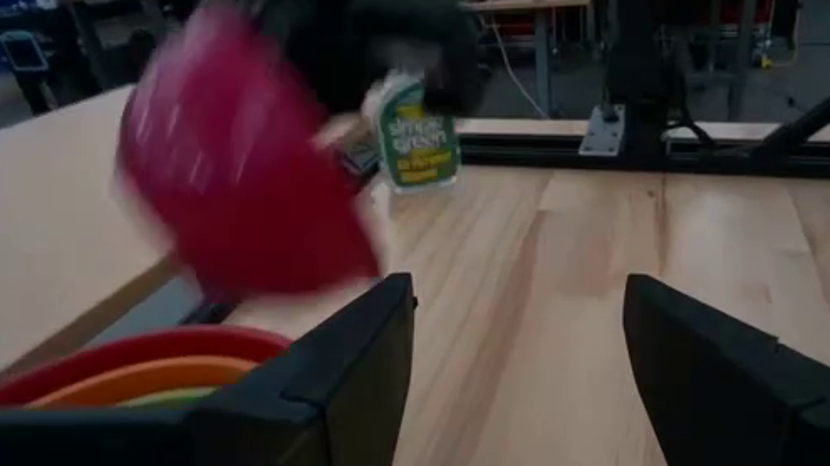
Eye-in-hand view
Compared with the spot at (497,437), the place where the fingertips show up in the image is higher.
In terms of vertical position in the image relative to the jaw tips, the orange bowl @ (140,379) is further down.
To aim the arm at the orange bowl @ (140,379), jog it 21.1 centimeters to the left and 14.7 centimeters down.
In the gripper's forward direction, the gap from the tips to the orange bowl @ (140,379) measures 16.5 centimeters.
